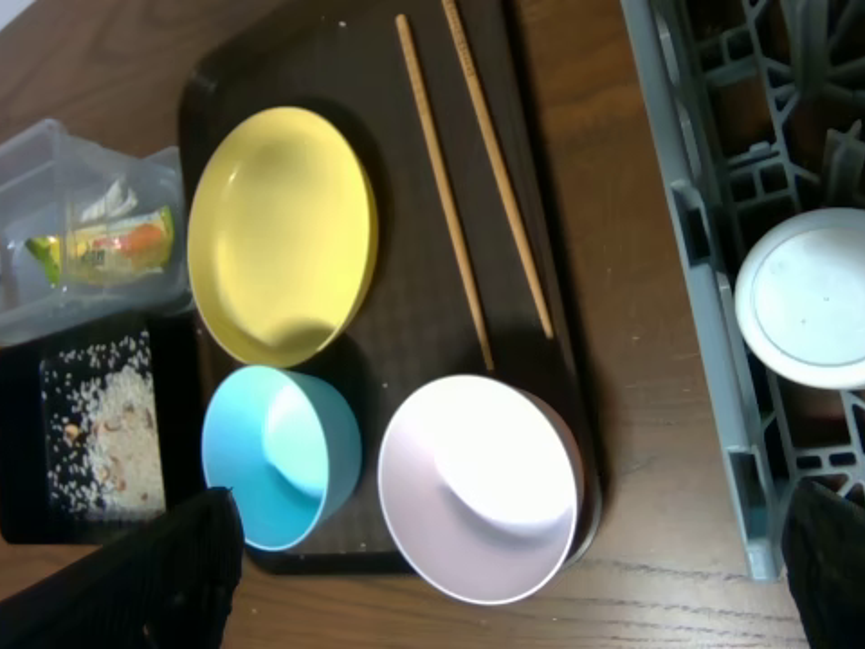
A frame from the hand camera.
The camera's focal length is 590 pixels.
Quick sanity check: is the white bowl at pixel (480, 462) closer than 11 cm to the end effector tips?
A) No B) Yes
A)
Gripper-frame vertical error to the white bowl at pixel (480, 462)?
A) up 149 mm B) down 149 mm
B)
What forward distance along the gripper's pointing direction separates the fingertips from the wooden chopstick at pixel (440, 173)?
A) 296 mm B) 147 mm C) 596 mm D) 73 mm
A)
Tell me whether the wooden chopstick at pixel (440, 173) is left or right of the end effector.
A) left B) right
A)
